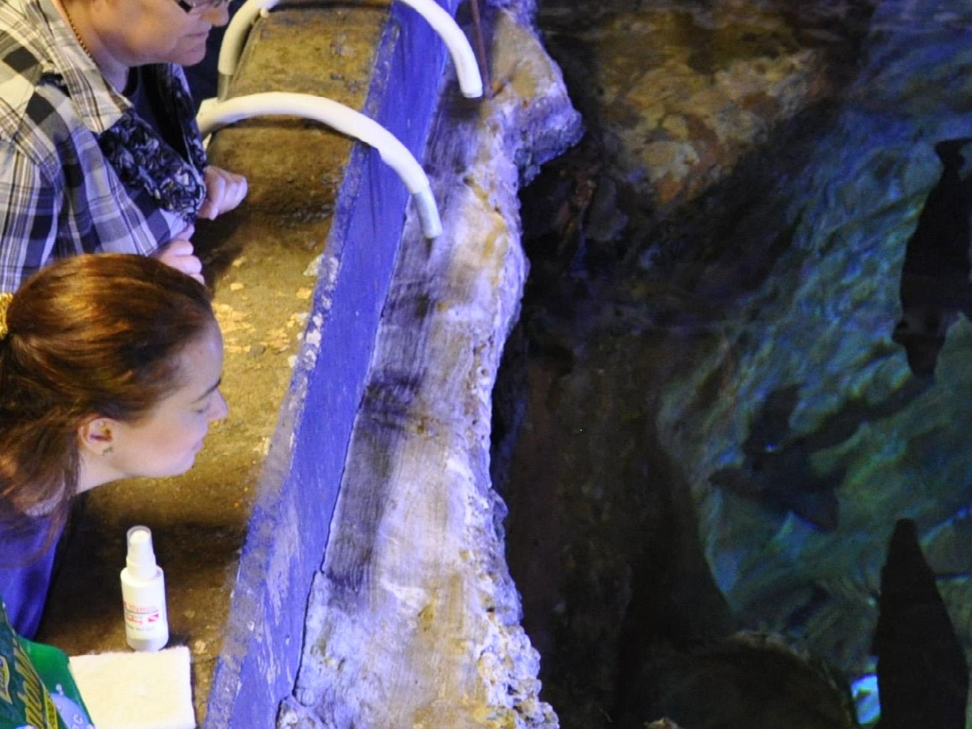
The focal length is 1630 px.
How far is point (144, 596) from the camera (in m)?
2.40
